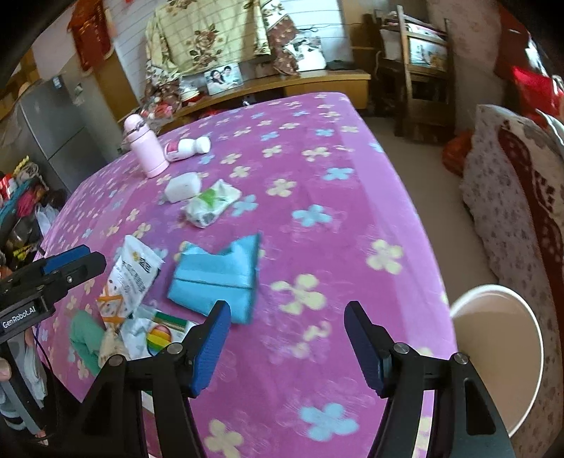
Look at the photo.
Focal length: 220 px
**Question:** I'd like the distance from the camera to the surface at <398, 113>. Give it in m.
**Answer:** 1.013 metres

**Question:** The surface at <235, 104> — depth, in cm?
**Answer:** 121.7 centimetres

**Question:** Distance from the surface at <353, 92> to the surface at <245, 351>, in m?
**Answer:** 1.445 metres

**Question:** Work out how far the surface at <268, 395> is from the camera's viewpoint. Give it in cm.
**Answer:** 14.9 centimetres

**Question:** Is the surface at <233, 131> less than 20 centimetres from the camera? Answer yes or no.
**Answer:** no

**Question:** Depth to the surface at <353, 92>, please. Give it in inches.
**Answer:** 40.7 inches

